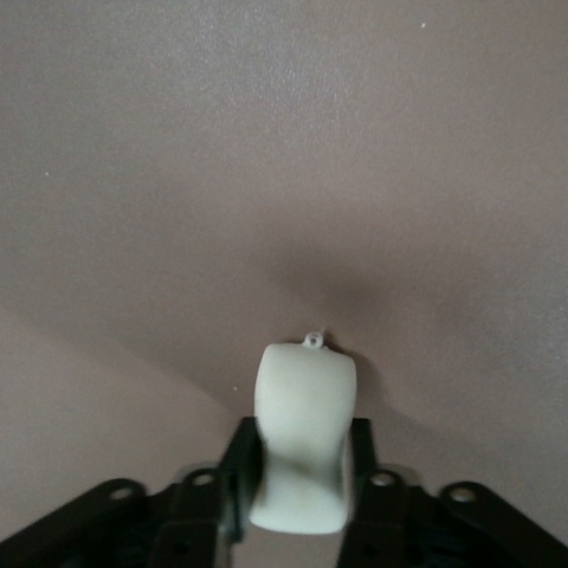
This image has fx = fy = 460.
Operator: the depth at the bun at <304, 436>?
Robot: Roughly 147 millimetres.
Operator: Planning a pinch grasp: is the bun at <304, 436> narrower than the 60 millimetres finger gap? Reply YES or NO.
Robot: YES.
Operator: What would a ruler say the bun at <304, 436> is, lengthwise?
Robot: Roughly 64 millimetres.
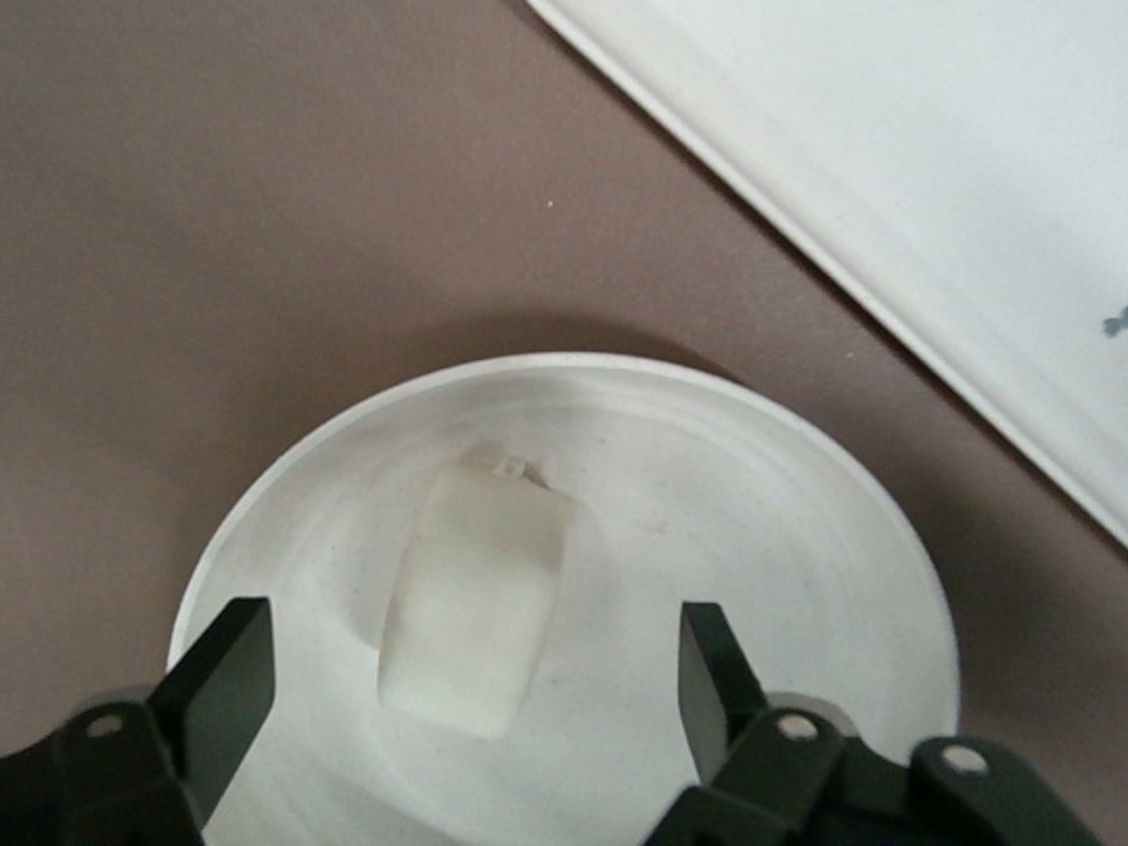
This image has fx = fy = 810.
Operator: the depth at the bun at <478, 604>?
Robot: Roughly 170 millimetres.
